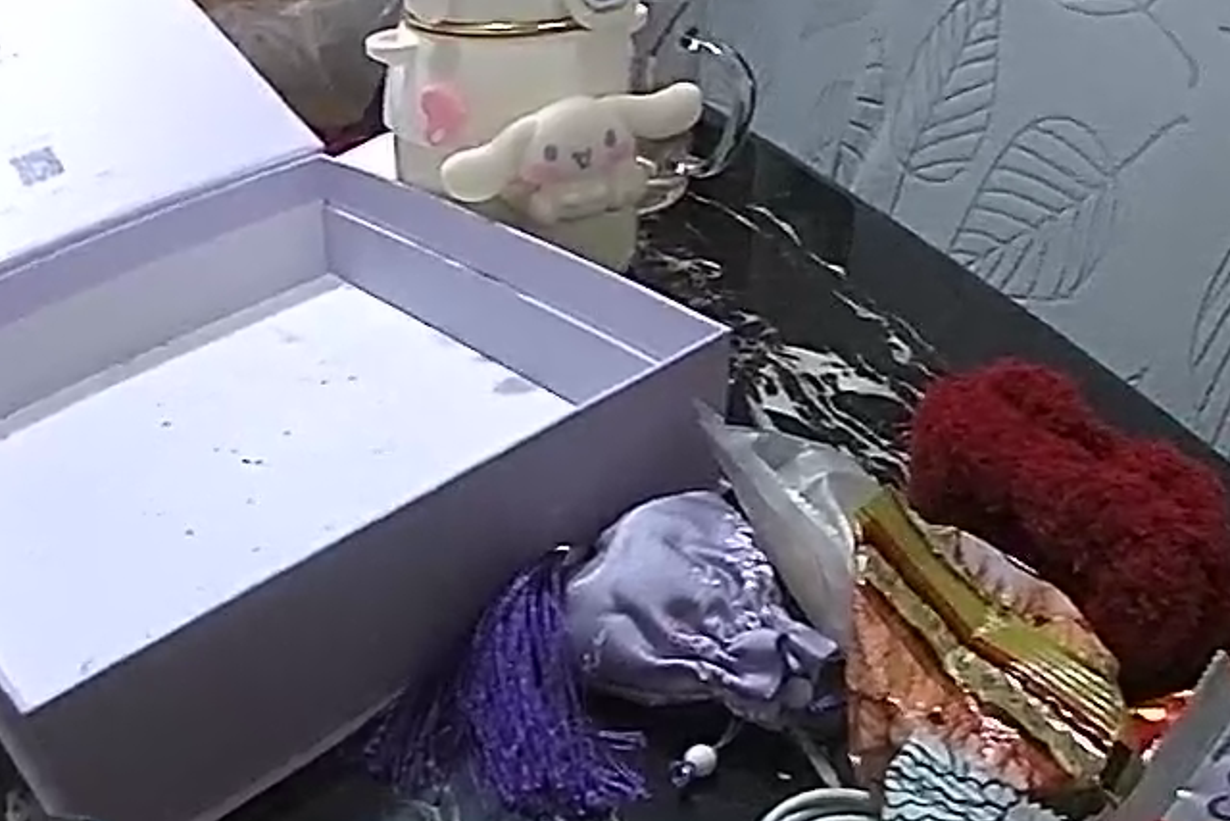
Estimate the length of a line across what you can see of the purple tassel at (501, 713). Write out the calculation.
Real span: about 5.5 cm
Endpoints: (372, 764), (576, 684)
Apparent span = sqrt((576 - 372)^2 + (764 - 684)^2) = 219 px
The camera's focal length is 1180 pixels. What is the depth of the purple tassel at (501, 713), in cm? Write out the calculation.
Depth = focal length * real span / apparent span = 1180 * 5.5 / 219 = 29.6 cm
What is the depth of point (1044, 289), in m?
0.573
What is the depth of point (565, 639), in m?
0.294
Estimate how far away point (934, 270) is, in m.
0.506
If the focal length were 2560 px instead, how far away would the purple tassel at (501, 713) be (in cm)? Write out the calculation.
Depth = focal length * real span / apparent span = 2560 * 5.5 / 219 = 64.3 cm
